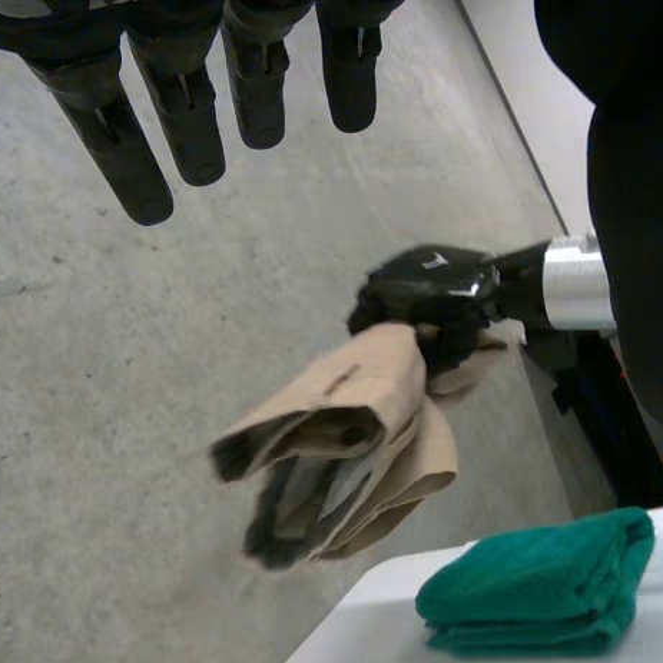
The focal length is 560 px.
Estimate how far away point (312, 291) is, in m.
1.056
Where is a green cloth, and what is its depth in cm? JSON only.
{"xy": [540, 584], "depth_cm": 52.0}
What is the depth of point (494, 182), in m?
2.097
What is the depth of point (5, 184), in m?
0.675
